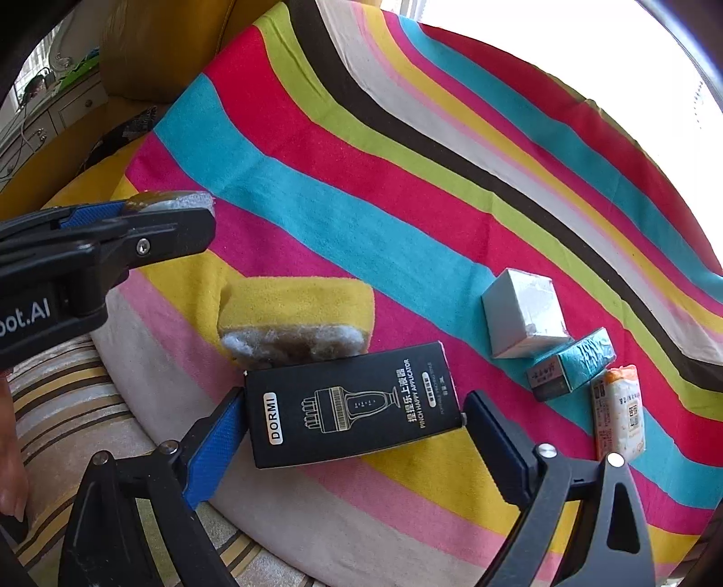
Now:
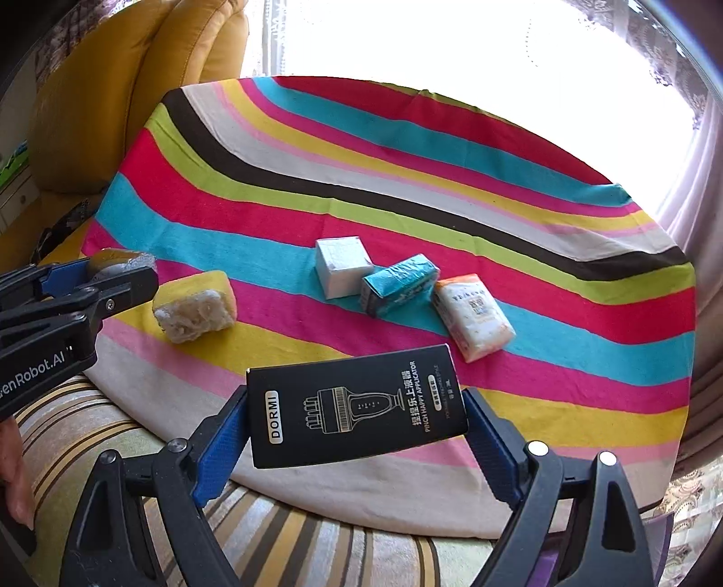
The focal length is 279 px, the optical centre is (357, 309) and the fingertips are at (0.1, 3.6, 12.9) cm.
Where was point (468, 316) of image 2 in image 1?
[625, 426]
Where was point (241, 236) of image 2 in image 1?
[374, 208]
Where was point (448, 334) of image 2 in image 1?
[594, 435]
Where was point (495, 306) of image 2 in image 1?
[641, 414]
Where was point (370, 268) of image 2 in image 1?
[565, 340]
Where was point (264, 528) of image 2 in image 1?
out of view
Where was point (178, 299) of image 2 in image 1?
[277, 325]
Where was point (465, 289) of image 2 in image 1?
[629, 390]
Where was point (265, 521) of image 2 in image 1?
out of view
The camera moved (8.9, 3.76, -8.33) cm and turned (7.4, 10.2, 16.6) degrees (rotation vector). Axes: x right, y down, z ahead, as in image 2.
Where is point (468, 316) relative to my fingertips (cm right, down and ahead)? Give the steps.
Match in image 1: (625, 426)
Lens distortion: too large to triangulate
Depth by eye ~ 21.9 cm
Right of the camera ~ 9.2 cm
Down from the camera ~ 0.5 cm
From the fingertips = (right, down, depth) - fingertips = (9.2, 0.5, 21.9) - (0.1, 3.6, 12.9) = (9.1, -3.1, 9.0) cm
Would the fingertips close on that exact spot? no
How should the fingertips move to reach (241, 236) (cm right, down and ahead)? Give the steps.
Match in image 1: (374, 208)
Lens distortion: too large to triangulate
Depth by eye ~ 29.0 cm
Right of the camera ~ -13.1 cm
Down from the camera ~ -8.3 cm
From the fingertips = (right, down, depth) - fingertips = (-13.1, -8.3, 29.0) - (0.1, 3.6, 12.9) = (-13.2, -11.9, 16.1) cm
Would the fingertips close on that exact spot? no
